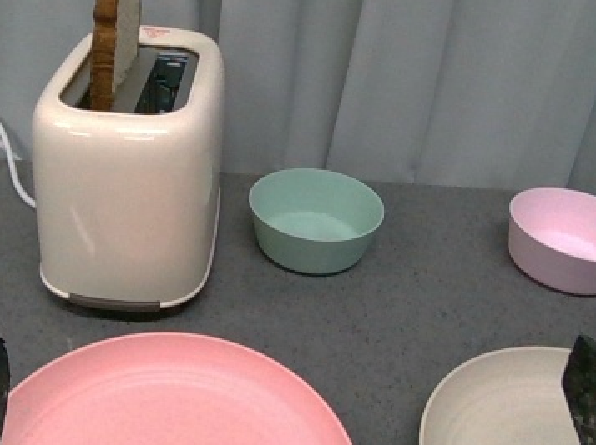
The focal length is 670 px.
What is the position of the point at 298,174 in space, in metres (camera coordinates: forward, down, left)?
(0.648, -0.046, 0.001)

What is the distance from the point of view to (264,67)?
0.650 m

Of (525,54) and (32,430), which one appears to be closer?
(32,430)

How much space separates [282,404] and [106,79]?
0.818 feet

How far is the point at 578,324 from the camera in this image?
56.9 centimetres

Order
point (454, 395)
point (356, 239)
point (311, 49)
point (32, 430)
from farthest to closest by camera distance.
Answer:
1. point (311, 49)
2. point (356, 239)
3. point (454, 395)
4. point (32, 430)

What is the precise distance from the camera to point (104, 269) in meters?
0.472

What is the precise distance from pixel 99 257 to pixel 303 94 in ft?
0.988

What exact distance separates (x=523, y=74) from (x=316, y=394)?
1.355 ft

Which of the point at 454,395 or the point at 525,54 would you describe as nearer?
the point at 454,395

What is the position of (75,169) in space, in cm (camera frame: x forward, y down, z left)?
(43.0, -3.6, 14.7)

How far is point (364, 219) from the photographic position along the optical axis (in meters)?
0.620

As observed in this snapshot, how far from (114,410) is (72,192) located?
0.149m

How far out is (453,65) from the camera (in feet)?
2.218

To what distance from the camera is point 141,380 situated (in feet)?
1.461

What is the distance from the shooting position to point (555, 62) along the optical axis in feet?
2.194

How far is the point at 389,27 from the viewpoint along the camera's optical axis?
628 millimetres

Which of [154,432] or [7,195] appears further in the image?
[7,195]

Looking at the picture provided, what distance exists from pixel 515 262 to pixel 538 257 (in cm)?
3.2

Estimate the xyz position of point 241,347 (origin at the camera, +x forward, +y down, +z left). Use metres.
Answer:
(0.454, 0.086, 0.039)

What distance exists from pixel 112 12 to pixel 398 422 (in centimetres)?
33.2

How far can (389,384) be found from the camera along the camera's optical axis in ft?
1.583

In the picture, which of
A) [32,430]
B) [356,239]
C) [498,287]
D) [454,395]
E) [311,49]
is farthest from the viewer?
[311,49]
